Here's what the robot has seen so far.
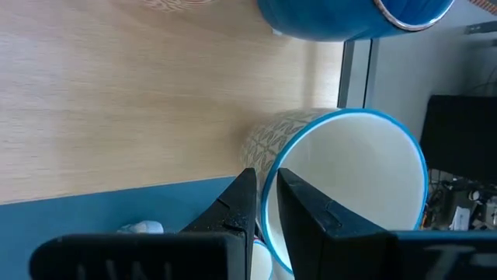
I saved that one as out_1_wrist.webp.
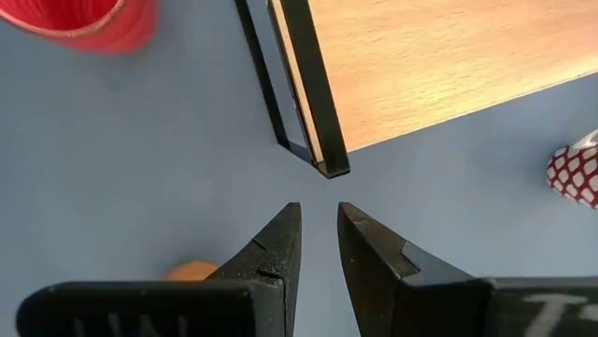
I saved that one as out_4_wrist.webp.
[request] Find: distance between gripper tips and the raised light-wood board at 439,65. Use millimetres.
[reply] approx 118mm
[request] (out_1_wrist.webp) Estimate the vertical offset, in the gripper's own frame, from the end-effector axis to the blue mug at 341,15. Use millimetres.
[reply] Around 70mm up, I think.
